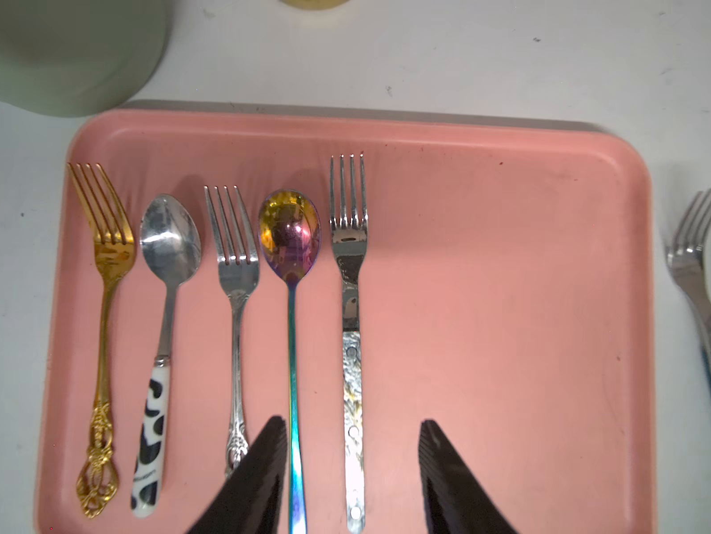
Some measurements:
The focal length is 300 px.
[request] From where this photo was taken, how far away is the rainbow-tinted steel spoon at column 291, row 231? Roughly is fine. Don't use digits.
[reply] eighteen centimetres
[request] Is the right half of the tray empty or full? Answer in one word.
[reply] Empty
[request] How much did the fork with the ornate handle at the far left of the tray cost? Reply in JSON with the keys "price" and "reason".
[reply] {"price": null, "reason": "The photo doesn't show what the fork cost, so I can't tell."}
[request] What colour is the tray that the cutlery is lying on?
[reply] Salmon pink
